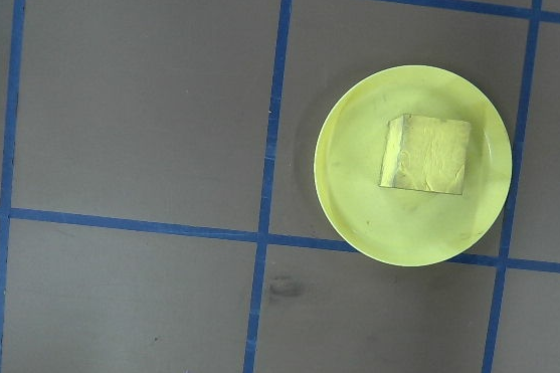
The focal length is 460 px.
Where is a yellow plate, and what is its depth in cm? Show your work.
Location: (404, 227)
Opposite edges: (412, 65), (412, 265)
Size in pixels = 265 - 65 = 200 px
Actual size ≈ 18.5 cm
Distance from the camera = focal length × actual size / size in pixels = 460 × 18.5 / 200 = 42.5 cm
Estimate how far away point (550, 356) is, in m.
0.469
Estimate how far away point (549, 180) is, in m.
0.453
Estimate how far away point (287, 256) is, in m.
0.449
